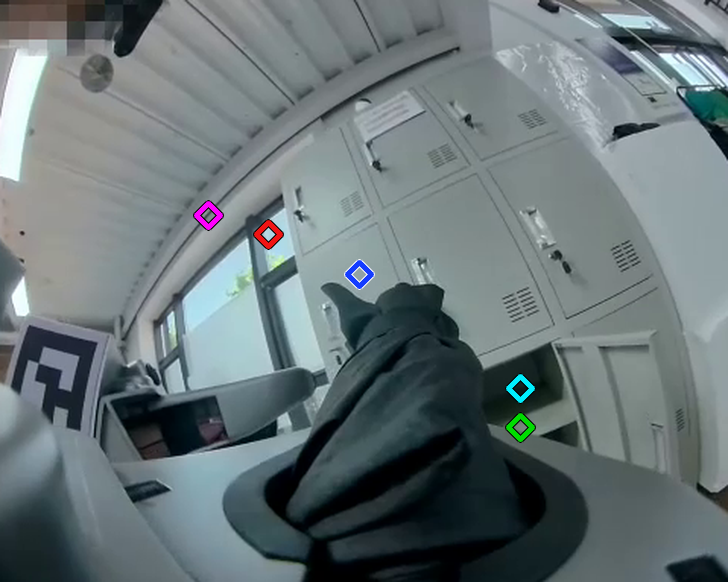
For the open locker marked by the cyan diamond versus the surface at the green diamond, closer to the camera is the surface at the green diamond.
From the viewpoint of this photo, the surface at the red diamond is 1.95 metres away.
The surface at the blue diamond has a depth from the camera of 0.61 metres.
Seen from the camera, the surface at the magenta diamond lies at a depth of 1.89 metres.
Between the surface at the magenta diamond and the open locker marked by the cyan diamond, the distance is 2.54 metres.
